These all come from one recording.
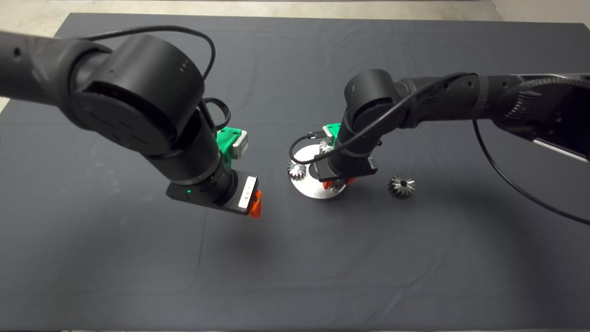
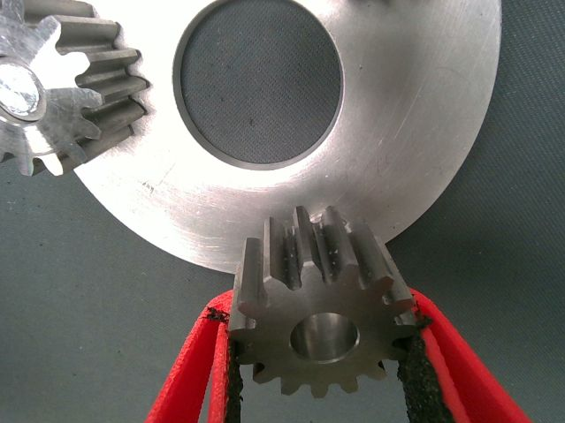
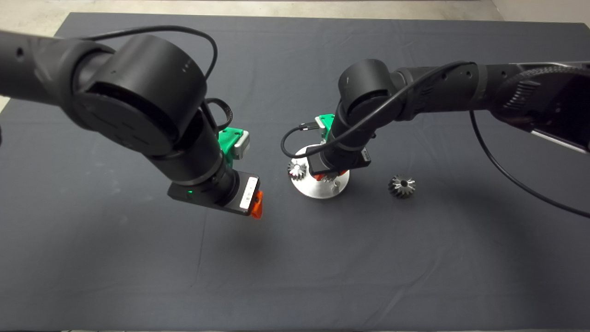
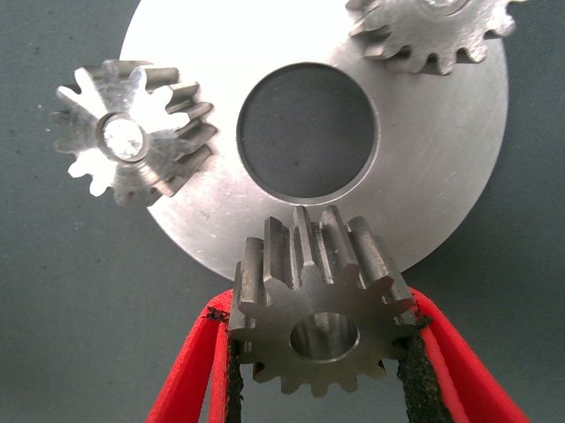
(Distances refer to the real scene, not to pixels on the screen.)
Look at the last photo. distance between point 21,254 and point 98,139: 9.8 cm.
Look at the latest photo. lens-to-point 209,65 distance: 11.3 cm.
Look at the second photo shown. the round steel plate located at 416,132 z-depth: 10.6 cm.
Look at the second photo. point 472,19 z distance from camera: 9.1 cm.
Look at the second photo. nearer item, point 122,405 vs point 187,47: Point 187,47.
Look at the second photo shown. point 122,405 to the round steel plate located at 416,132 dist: 19.7 cm.
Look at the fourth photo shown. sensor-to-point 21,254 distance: 15.7 cm.
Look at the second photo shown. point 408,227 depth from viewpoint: 12.8 cm.
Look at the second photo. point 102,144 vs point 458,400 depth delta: 2.6 cm.
